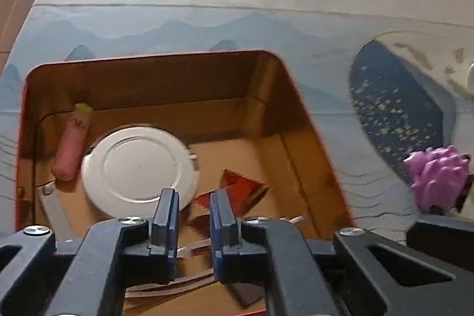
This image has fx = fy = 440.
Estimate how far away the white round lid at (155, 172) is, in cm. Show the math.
True size ≈ 7.3 cm
Edge pixels: (81, 172), (197, 172)
Size in the image = 197 - 81 = 116 px
Depth = focal length · true size / size in the image = 440 · 7.3 / 116 = 27.7 cm
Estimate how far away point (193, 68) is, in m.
0.310
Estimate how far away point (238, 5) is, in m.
0.449
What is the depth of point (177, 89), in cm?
32.6
